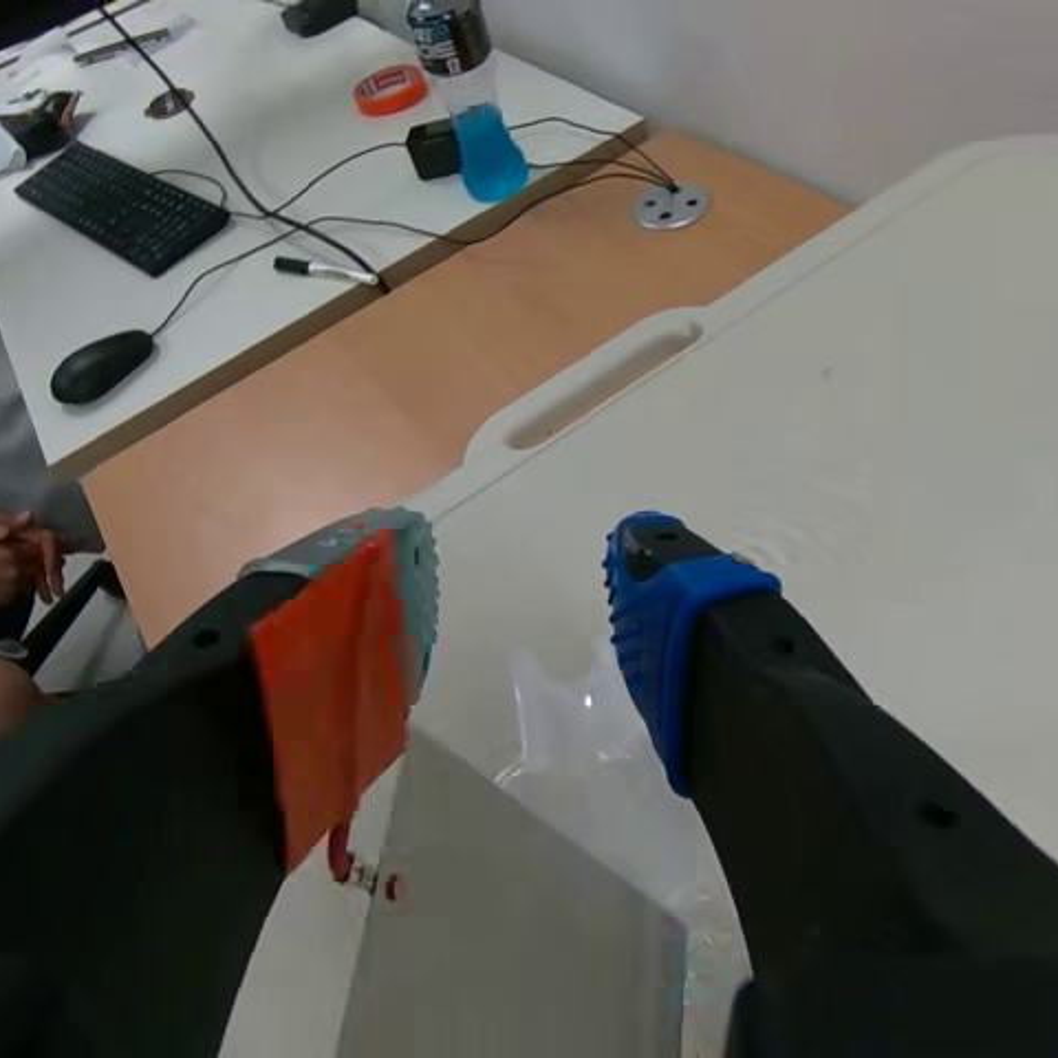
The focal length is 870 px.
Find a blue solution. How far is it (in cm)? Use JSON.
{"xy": [494, 166], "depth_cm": 87.6}
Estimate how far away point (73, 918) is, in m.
0.069
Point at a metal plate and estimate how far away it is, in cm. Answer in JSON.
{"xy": [662, 210], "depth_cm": 83.2}
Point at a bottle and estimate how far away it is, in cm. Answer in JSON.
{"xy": [450, 31], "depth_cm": 76.3}
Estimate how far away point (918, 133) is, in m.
0.672
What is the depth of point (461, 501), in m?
0.360
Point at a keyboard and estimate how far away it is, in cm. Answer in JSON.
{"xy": [142, 219], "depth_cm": 98.6}
